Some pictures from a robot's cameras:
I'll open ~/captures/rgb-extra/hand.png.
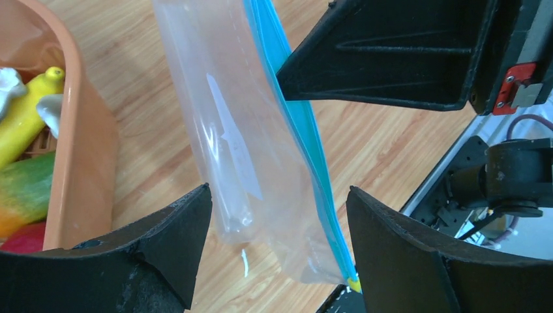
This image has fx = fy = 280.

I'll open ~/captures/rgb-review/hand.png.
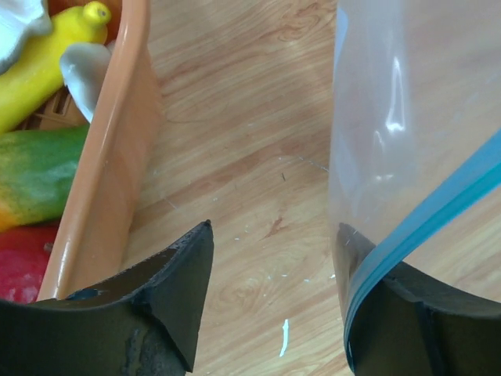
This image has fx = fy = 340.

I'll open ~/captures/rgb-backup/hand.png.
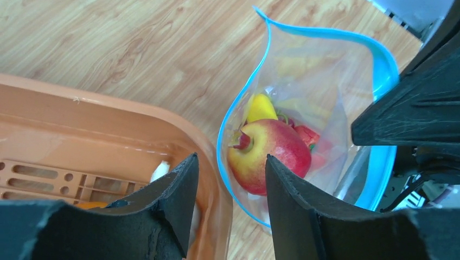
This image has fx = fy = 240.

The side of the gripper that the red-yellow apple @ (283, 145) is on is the right.
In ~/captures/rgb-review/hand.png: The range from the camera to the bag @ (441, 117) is 0.338 m.
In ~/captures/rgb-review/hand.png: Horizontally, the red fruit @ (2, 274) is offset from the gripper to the left.
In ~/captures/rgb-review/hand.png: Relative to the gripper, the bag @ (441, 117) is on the right.
